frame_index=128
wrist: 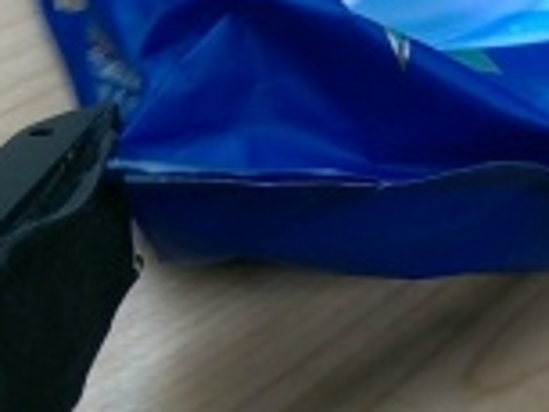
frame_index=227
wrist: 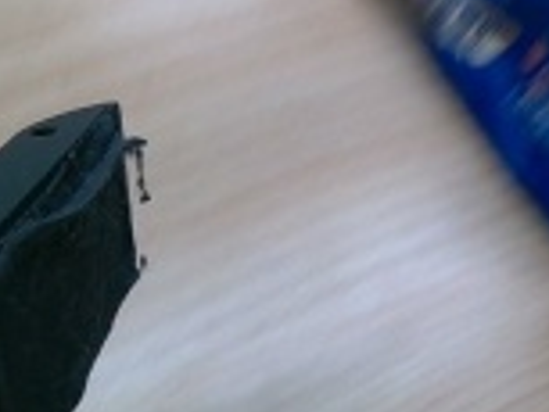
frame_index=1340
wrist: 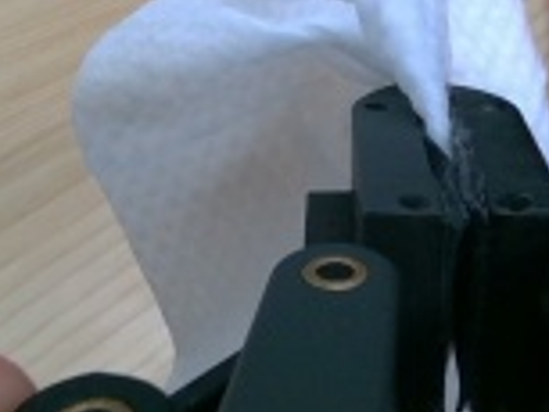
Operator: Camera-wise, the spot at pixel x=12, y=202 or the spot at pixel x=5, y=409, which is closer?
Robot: the spot at pixel x=5, y=409
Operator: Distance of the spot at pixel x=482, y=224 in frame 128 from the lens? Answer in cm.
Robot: 11.2 centimeters
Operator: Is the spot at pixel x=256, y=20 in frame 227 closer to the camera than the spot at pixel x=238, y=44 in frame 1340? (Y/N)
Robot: N
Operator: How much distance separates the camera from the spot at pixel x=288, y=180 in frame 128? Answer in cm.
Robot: 9.1 centimeters
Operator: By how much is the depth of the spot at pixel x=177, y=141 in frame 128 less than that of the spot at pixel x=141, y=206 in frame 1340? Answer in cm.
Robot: 6.4 centimeters
